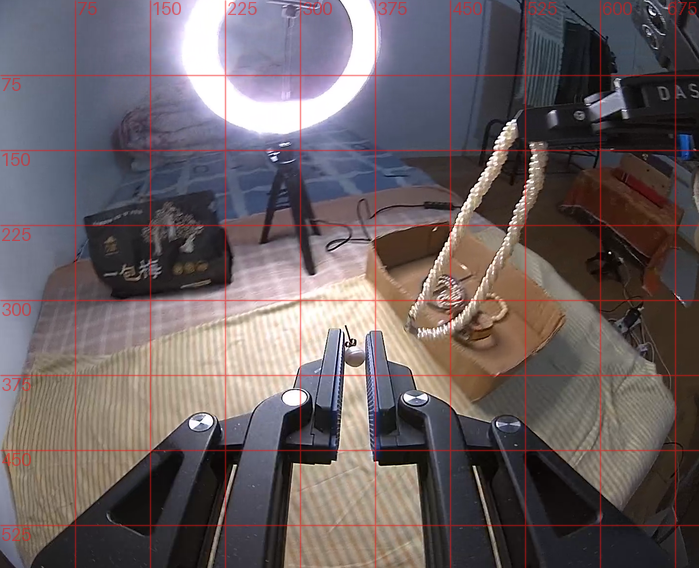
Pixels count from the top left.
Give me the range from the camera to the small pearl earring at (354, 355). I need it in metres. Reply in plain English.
Close to 0.122m.
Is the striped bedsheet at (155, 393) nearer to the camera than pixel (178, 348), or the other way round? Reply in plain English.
It looks like the striped bedsheet at (155, 393) is nearer.
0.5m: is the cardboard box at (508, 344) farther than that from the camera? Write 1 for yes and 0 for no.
0
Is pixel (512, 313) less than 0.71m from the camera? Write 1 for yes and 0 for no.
1
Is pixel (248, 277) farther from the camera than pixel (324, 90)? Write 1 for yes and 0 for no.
1
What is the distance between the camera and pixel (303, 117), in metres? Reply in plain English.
Somewhere near 0.367m.
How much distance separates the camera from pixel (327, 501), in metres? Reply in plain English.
0.229m from the camera.
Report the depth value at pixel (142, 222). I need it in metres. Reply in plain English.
The depth is 0.359m.
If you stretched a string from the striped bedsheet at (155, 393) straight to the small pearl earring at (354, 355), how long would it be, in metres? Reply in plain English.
0.308m
